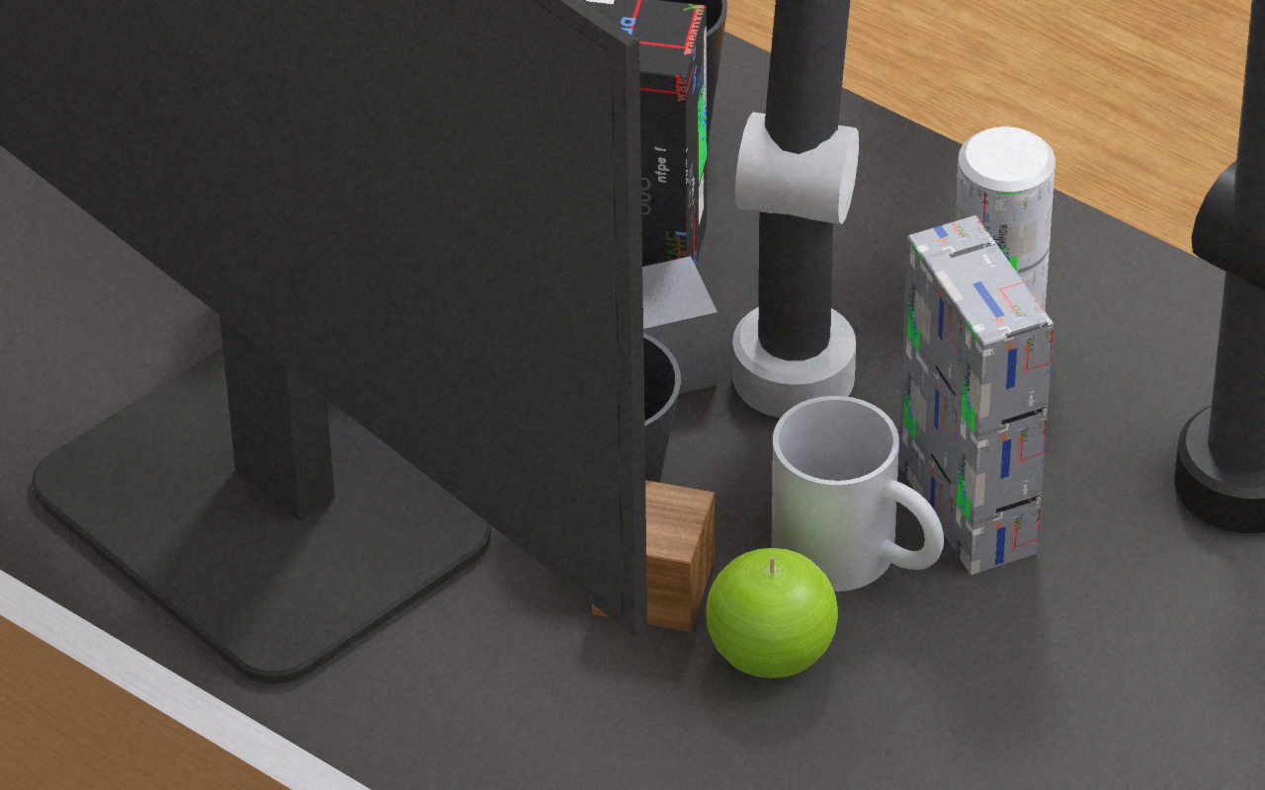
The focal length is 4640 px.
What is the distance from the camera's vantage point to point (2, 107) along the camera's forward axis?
251.7 centimetres

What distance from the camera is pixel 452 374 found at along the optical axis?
228.2 centimetres

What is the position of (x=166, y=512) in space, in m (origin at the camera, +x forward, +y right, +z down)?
(2.527, -0.254, 0.064)

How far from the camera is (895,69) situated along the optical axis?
12.940 feet

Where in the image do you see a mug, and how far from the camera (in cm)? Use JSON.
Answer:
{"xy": [844, 492], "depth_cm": 243.9}

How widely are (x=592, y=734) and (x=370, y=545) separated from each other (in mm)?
177

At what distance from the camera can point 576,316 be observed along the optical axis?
2161mm

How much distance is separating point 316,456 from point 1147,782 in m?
0.48

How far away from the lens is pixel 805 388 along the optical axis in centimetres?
256.5

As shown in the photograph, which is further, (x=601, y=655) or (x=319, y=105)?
(x=601, y=655)

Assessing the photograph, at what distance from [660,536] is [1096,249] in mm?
381

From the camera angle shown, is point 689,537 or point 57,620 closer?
point 57,620

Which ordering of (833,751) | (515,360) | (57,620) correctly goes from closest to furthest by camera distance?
(57,620) < (515,360) < (833,751)

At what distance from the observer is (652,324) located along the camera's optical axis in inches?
100.83

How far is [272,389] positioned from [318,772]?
0.53 m

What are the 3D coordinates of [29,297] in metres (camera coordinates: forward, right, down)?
(2.665, -0.347, -0.056)

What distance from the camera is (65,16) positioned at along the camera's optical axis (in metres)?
2.40

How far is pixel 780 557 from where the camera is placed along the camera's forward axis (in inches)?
95.48
